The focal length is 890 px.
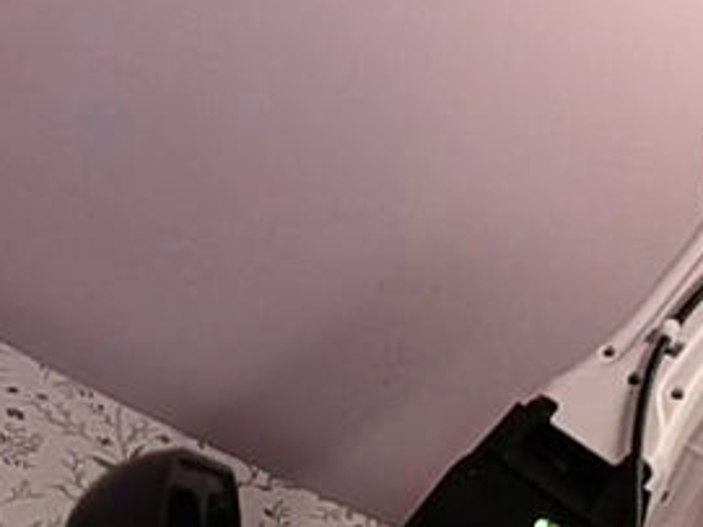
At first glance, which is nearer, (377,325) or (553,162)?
(553,162)

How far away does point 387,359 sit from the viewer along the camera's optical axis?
0.792m

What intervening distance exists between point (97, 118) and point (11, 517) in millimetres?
391

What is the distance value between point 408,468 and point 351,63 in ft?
1.215

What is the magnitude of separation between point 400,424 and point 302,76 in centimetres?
32.5

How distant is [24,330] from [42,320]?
26 millimetres

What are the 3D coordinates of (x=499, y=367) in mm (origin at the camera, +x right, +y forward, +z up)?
(132, 776, -92)

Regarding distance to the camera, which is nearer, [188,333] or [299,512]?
[299,512]

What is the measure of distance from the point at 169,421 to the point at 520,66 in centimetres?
46.6

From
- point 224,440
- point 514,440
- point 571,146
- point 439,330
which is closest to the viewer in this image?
point 514,440

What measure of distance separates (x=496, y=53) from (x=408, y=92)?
8.3 centimetres

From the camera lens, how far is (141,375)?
0.838 metres

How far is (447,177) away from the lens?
0.754 m

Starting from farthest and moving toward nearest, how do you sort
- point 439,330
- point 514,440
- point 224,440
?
point 224,440 → point 439,330 → point 514,440

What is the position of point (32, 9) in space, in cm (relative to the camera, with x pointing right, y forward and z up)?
(-30.5, 79.1, 24.7)

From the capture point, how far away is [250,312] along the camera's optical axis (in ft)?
2.646

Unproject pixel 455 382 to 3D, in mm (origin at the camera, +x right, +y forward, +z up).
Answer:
(93, 785, -107)

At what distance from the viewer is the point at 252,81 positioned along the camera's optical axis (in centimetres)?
76.8

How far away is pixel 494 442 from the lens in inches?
13.28

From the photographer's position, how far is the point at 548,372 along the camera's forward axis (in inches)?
30.24

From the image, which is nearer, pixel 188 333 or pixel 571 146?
pixel 571 146

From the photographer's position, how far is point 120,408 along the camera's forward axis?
0.779 meters

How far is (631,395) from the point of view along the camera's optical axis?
1.104 feet
